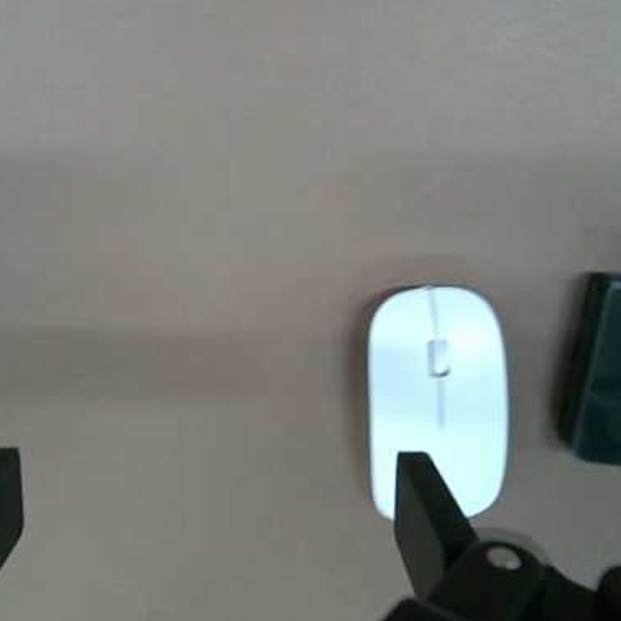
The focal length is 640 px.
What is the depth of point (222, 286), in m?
0.280
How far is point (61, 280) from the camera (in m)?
0.282
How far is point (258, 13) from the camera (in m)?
0.255
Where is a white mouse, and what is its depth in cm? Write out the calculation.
Position in the image: (437, 398)
Endpoints: (370, 404), (507, 399)
Span in pixels = √((507 − 370)² + (404 − 399)²) = 137 px
Actual span ≈ 5.6 cm
Depth = focal length × actual span / span in pixels = 640 × 5.6 / 137 = 26.2 cm
